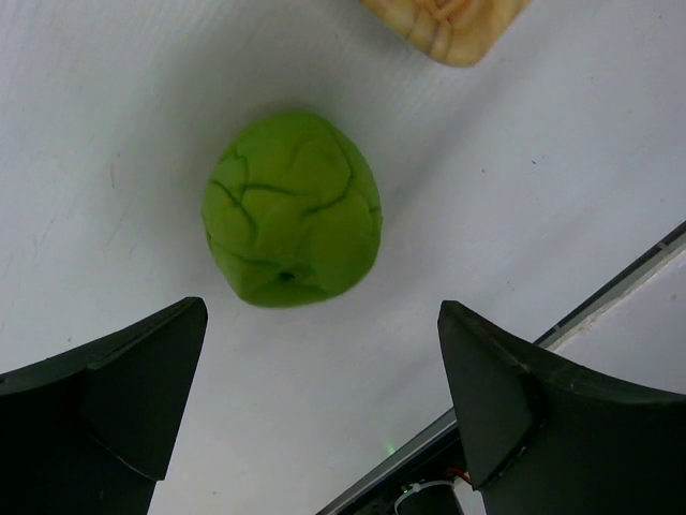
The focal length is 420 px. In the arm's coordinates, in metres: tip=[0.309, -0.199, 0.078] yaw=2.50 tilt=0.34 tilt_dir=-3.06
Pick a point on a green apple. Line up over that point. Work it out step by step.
Green apple: pixel (293, 209)
Spot straight below the gripper: (319, 307)
Offset right in the image ≈ -0.007 m
Offset up in the image ≈ 0.039 m
Image right, in the arm's axes = (cos(yaw), sin(yaw)) = (cos(2.50), sin(2.50)) = (-0.801, 0.598)
Image up, in the arm's axes = (-sin(yaw), cos(yaw)) = (-0.598, -0.801)
Move = offset right × image right + offset up × image up = -0.007 × (-0.801, 0.598) + 0.039 × (-0.598, -0.801) = (-0.018, -0.035) m
Goal = tip + move = (0.309, -0.199) + (-0.018, -0.035) = (0.291, -0.234) m
Distance to move = √((-0.018)² + (-0.035)²) = 0.039 m
Lined up to begin with (within 0.02 m)? 0.039 ≥ 0.02, so no
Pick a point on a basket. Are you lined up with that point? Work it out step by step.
Basket: pixel (450, 21)
Spot straight below the gripper: (319, 307)
Offset right in the image ≈ 0.047 m
Offset up in the image ≈ 0.085 m
Image right, in the arm's axes = (cos(yaw), sin(yaw)) = (cos(2.50), sin(2.50)) = (-0.801, 0.598)
Image up, in the arm's axes = (-sin(yaw), cos(yaw)) = (-0.598, -0.801)
Move = offset right × image right + offset up × image up = 0.047 × (-0.801, 0.598) + 0.085 × (-0.598, -0.801) = (-0.088, -0.040) m
Goal = tip + move = (0.309, -0.199) + (-0.088, -0.040) = (0.221, -0.239) m
Distance to move = √((-0.088)² + (-0.040)²) = 0.097 m
Lined up (within 0.02 m)? 0.097 ≥ 0.02, so no
